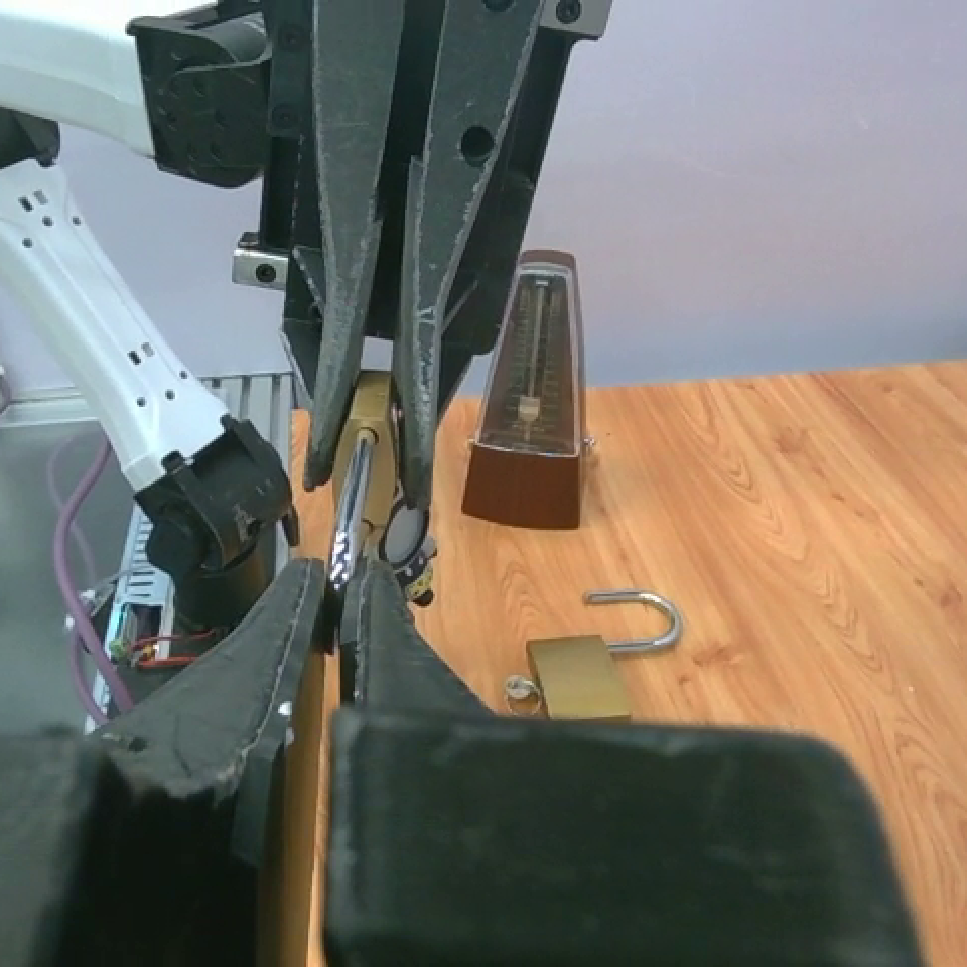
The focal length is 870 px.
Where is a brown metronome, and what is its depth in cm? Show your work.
Location: (530, 442)
Endpoints: (520, 527), (546, 250)
Apparent size = sqrt((546 - 520)^2 + (527 - 250)^2) = 278 px
Physical size: about 21.1 cm
Distance from the camera = focal length * physical size / apparent size = 870 * 21.1 / 278 = 66.0 cm
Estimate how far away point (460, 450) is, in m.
0.757
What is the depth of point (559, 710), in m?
0.536
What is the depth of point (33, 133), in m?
0.496
